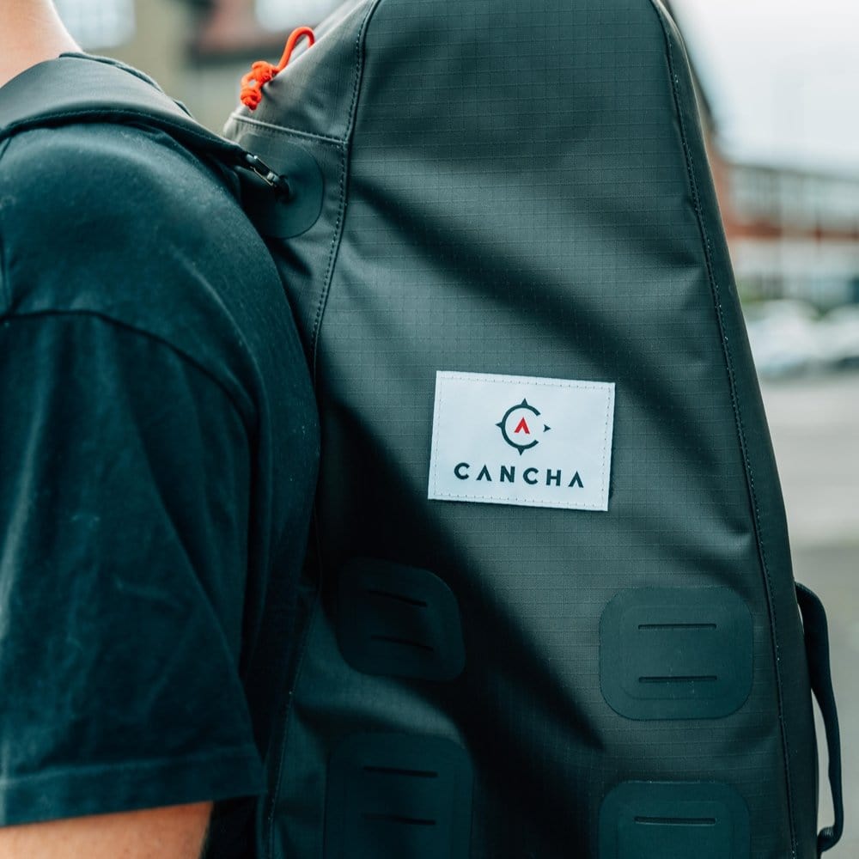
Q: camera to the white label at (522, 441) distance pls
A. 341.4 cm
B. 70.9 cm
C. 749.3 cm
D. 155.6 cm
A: B.
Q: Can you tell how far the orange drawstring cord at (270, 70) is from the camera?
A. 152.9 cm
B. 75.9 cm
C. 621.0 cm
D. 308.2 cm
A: B.
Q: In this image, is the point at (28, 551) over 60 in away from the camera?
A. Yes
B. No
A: B.
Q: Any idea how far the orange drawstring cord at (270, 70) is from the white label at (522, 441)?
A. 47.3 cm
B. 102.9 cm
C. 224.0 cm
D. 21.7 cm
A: D.
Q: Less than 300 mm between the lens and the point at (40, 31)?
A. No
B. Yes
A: A.
